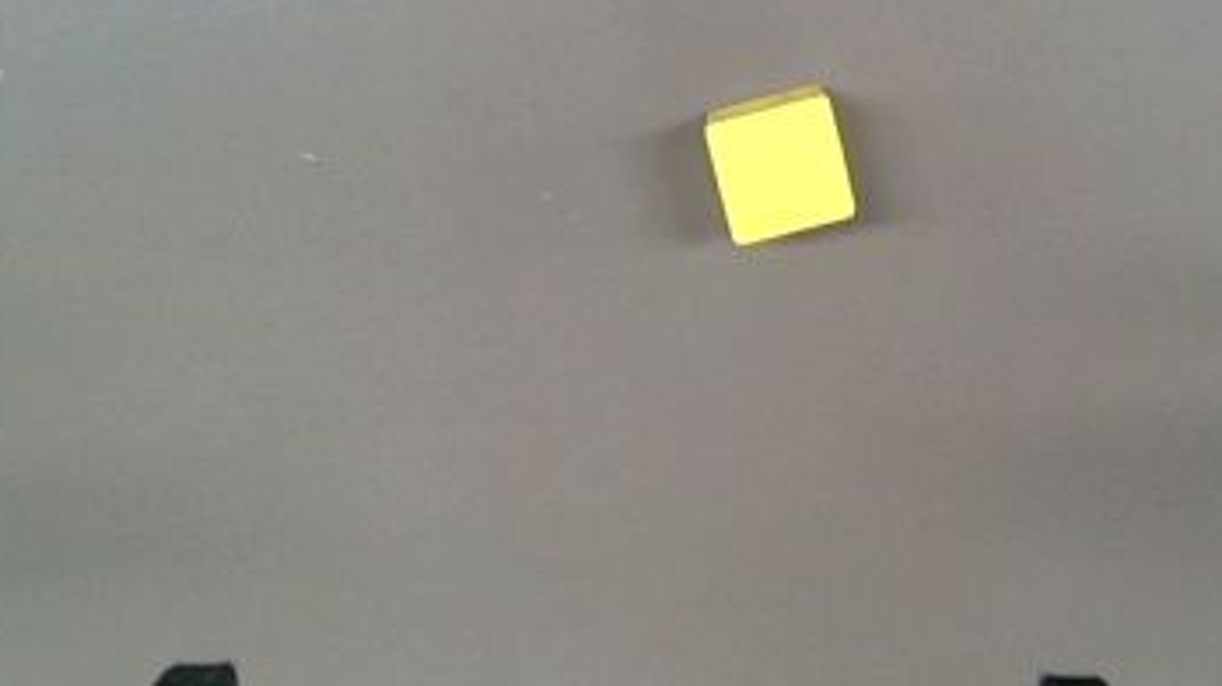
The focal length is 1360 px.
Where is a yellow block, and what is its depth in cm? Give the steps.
Location: (775, 148)
Opposite edges: (763, 98), (797, 234)
Apparent size = √((797 - 763)² + (234 - 98)²) = 140 px
True size ≈ 5.4 cm
Depth = focal length · true size / apparent size = 1360 · 5.4 / 140 = 52.5 cm
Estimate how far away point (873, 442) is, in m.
0.598
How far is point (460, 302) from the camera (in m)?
0.586
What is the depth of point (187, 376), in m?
0.591
